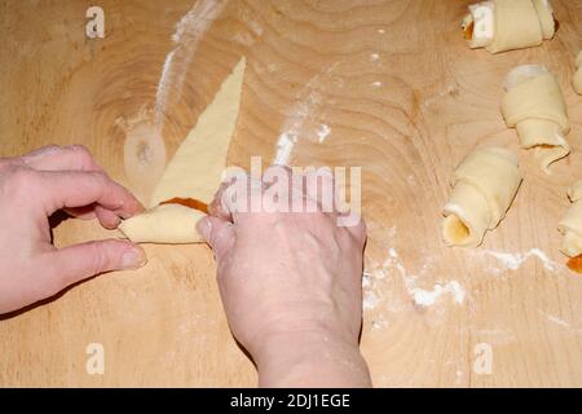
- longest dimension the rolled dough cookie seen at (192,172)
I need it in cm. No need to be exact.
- Best guess, 12 centimeters.
